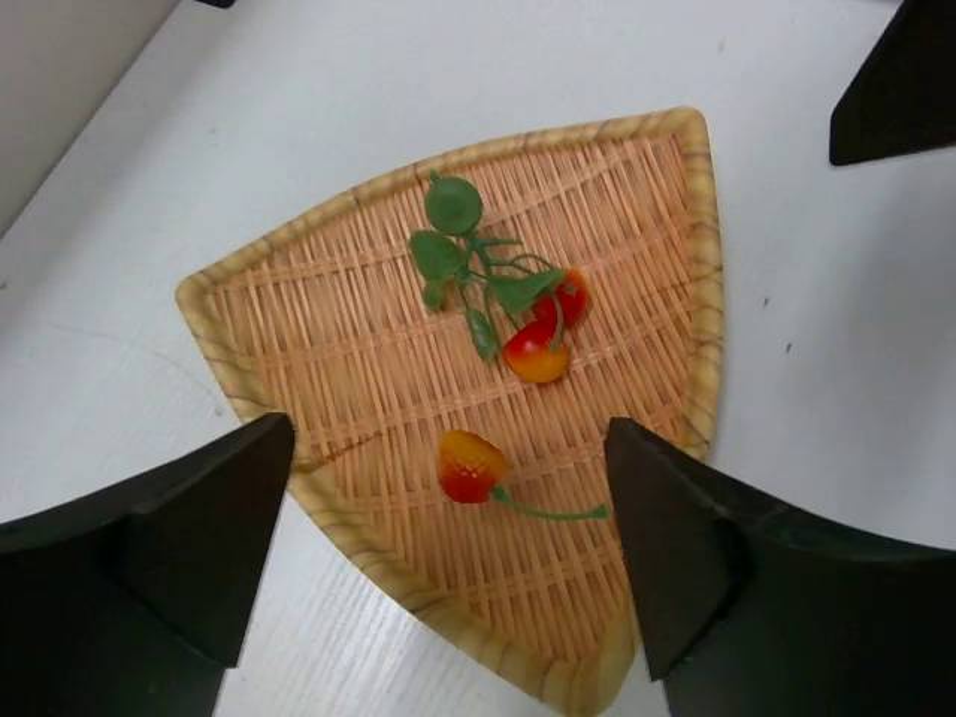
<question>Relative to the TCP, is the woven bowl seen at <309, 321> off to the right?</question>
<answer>No.</answer>
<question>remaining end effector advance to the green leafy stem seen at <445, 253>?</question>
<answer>Still 0.114 meters.</answer>
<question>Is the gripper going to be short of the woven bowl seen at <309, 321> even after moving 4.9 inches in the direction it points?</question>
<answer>No.</answer>
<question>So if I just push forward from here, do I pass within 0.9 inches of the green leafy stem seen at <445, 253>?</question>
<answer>No.</answer>
